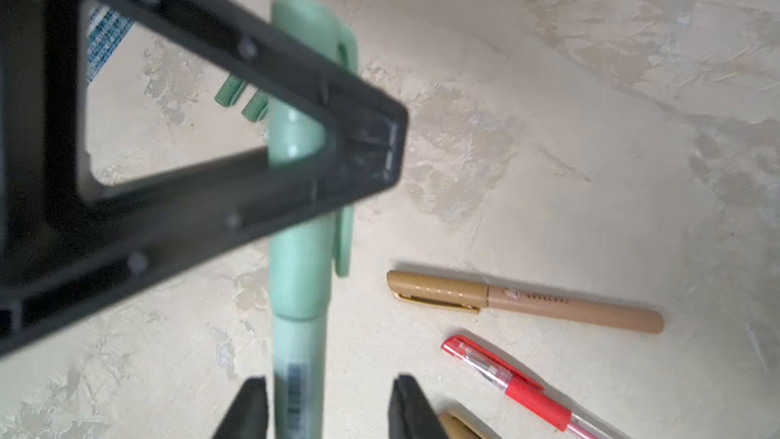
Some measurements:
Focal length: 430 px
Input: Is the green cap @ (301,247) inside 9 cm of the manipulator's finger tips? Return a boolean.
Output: True
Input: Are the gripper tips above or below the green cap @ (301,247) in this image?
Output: Below
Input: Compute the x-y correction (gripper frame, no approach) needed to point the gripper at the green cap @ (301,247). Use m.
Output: Left: 0.004 m and up: 0.036 m
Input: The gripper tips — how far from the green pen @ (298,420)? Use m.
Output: 0.006 m
